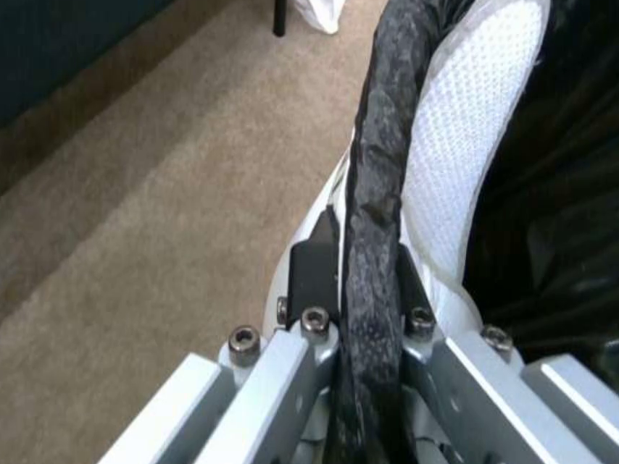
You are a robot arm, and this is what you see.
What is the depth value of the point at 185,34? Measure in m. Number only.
0.674
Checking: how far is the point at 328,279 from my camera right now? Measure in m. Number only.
0.110
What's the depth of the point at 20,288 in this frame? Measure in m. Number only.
0.437
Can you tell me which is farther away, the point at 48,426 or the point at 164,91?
point at 164,91
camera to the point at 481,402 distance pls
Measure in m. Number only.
0.075
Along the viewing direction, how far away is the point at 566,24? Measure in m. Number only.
0.170
